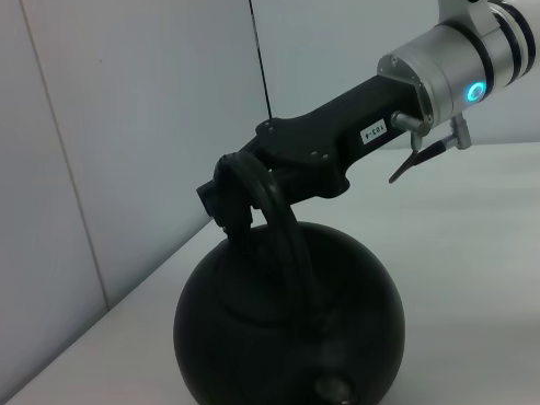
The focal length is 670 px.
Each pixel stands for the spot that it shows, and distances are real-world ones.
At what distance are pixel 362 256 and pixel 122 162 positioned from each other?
0.332 m

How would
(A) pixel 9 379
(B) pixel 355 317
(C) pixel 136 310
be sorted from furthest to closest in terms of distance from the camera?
(C) pixel 136 310
(A) pixel 9 379
(B) pixel 355 317

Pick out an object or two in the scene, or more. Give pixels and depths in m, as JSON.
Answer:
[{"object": "handle", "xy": [283, 236], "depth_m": 0.342}, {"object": "teapot", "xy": [289, 339], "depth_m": 0.347}]

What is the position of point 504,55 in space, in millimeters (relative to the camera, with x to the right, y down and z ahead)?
(135, -85, 387)

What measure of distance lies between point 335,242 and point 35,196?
0.909ft

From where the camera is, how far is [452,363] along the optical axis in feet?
1.455

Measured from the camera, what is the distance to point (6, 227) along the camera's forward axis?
0.515 m

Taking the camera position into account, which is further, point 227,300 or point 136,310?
point 136,310

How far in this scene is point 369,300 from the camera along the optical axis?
363 millimetres

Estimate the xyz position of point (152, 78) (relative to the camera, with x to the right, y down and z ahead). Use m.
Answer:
(-0.121, -0.128, 0.685)

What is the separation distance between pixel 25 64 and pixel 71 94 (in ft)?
0.179

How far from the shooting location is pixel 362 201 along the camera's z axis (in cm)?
74.5

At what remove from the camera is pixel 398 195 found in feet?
2.434

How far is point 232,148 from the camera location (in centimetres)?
84.4

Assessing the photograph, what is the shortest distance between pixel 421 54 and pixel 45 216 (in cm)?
33.3

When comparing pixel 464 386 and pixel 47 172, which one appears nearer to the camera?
pixel 464 386

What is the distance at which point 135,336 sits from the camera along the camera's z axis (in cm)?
55.9

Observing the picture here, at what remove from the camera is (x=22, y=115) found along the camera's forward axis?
0.527 meters
